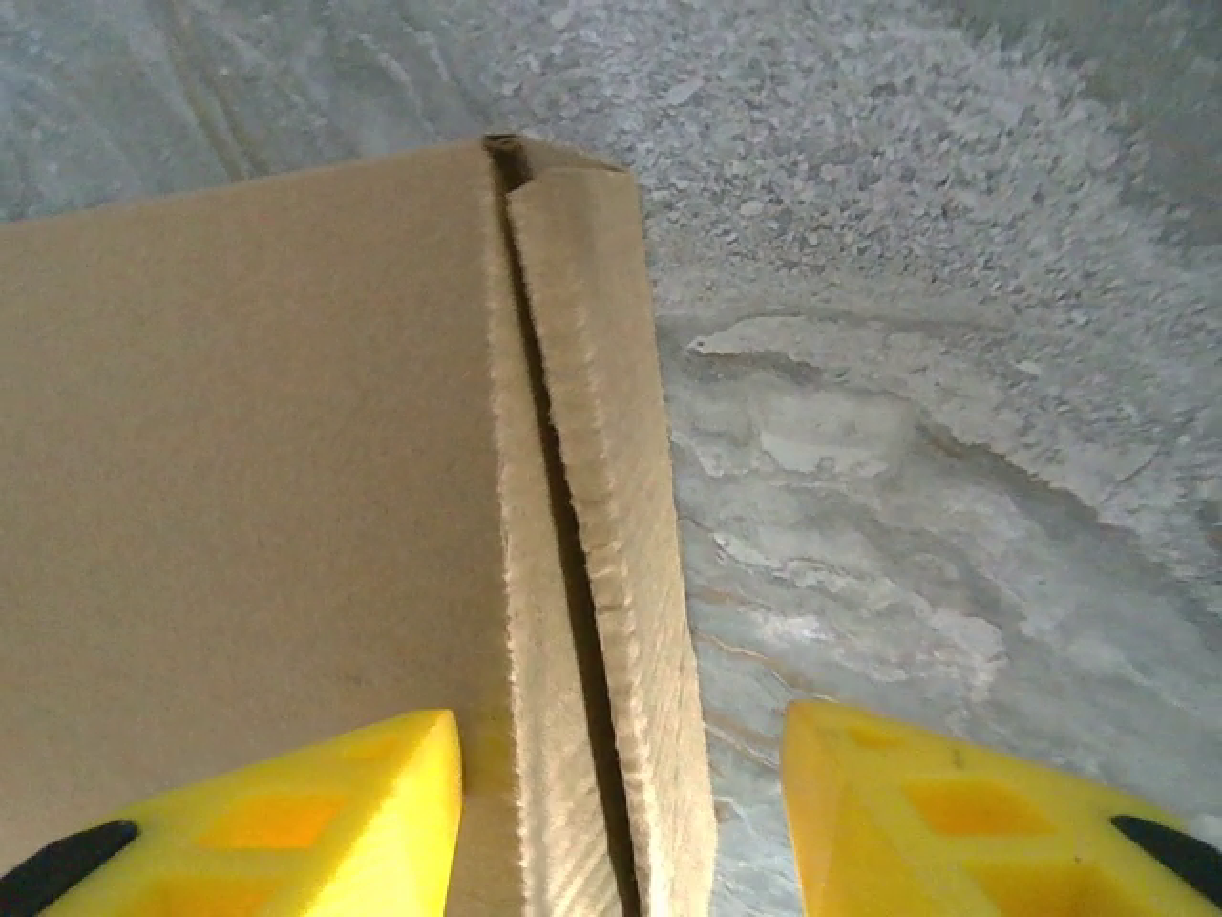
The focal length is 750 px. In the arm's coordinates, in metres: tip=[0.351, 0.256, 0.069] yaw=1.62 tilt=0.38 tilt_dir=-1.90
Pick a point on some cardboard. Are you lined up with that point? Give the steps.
Cardboard: at (358, 438)
Going straight down, the gripper lands at: (716, 569)
Offset right in the picture ≈ -0.036 m
Offset up in the picture ≈ 0.037 m
Picture right, in the arm's axes = (cos(yaw), sin(yaw)) = (cos(1.62), sin(1.62)) = (-0.049, 0.999)
Picture up, in the arm's axes = (-sin(yaw), cos(yaw)) = (-0.999, -0.049)
Move = offset right × picture right + offset up × picture up = -0.036 × (-0.049, 0.999) + 0.037 × (-0.999, -0.049) = (-0.035, -0.038) m
New position = tip + move = (0.351, 0.256) + (-0.035, -0.038) = (0.316, 0.218) m
Length of the move = √((-0.035)² + (-0.038)²) = 0.052 m
Lined up (within 0.02 m)? 0.052 ≥ 0.02, so no
